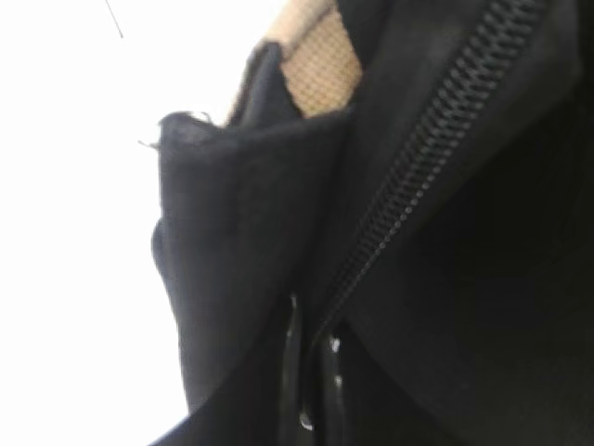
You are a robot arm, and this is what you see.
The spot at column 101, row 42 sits 16.9 in from the camera.
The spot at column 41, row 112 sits 15.1 in from the camera.
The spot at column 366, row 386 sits 3.0 in from the camera.
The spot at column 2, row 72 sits 16.3 in from the camera.
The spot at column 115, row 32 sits 17.1 in from the camera.
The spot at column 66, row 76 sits 16.1 in from the camera.
